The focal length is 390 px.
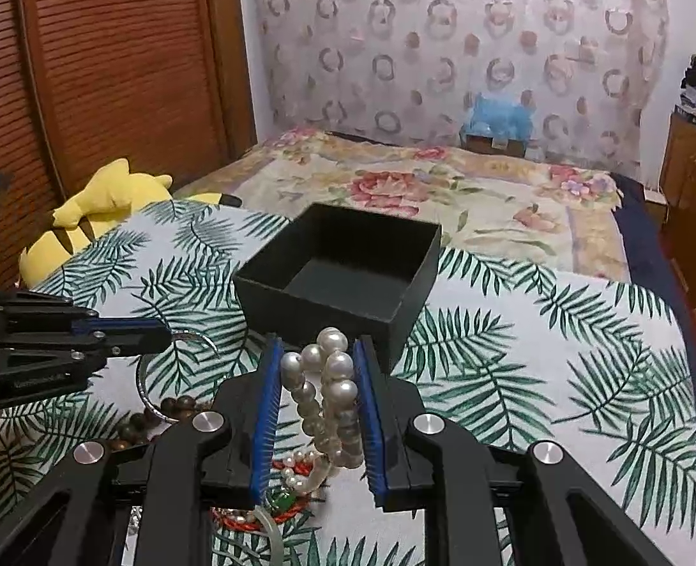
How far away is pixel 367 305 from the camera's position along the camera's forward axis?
1.125 feet

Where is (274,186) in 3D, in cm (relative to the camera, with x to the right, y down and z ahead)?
(-23.0, -30.0, 119.4)

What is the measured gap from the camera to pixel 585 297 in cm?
32.3

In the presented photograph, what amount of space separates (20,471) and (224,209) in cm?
40.2

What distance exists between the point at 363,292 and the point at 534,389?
0.564 feet

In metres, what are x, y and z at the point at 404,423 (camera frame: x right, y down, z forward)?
(0.012, 0.030, 0.080)

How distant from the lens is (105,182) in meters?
0.696

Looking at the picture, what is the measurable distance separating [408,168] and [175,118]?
82.6 cm

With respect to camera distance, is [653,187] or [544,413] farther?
[653,187]

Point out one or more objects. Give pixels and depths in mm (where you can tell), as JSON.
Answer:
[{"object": "wardrobe", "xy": [1, 44]}, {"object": "pale green bangle", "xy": [269, 561]}, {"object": "yellow plush toy", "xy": [97, 216], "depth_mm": 697}, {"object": "white pearl necklace", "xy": [330, 395]}, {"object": "floral bed", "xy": [416, 191], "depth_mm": 1175}]

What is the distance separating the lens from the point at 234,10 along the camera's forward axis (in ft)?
6.039

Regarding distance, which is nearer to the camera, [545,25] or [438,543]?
[438,543]

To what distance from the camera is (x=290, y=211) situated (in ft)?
3.586

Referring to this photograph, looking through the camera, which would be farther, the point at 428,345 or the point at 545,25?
the point at 545,25

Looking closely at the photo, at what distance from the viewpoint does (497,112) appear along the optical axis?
1.792m

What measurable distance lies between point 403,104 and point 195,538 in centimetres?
221.6

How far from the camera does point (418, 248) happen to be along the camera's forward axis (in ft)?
1.124

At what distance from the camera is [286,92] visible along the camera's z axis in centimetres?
219.3
